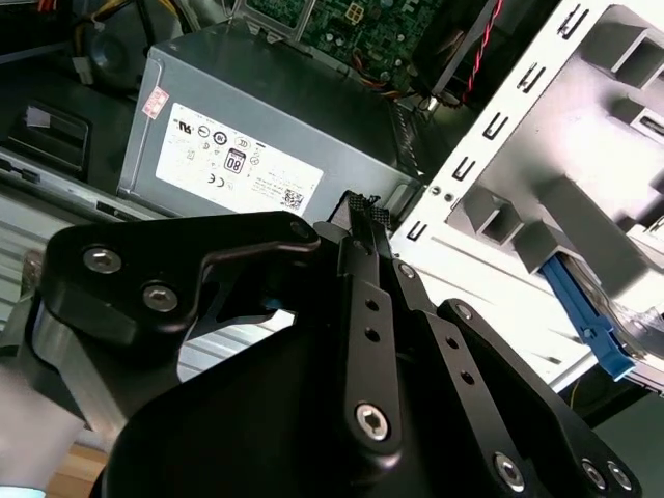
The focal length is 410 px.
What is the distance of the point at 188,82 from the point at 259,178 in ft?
0.18

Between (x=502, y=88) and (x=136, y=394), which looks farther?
(x=502, y=88)

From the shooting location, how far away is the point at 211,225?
0.10 m

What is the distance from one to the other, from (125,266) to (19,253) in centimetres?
46.5

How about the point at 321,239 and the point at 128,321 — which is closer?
the point at 128,321

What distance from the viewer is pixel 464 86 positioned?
0.18 m

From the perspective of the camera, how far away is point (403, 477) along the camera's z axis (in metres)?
0.07

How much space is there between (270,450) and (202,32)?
0.761 feet

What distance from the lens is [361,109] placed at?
0.26 metres

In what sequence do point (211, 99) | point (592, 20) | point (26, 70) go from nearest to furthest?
point (592, 20) → point (211, 99) → point (26, 70)

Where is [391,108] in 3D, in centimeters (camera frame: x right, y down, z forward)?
(4.5, -10.1, 30.0)

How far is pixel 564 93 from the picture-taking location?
31.9 centimetres

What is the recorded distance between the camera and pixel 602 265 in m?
0.27

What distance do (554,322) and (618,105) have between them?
0.791 ft

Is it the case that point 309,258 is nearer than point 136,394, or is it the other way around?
point 136,394

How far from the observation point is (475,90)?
0.573 ft

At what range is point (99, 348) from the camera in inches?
2.73

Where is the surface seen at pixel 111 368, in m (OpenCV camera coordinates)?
(-0.036, 0.020, 0.067)

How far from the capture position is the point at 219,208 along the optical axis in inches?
8.60

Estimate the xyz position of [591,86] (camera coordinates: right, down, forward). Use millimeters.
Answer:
(203, -124, 315)

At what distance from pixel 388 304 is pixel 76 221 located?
197 millimetres

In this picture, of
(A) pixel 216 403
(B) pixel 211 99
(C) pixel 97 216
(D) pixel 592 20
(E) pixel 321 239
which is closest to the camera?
(A) pixel 216 403

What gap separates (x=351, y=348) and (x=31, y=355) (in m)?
0.06
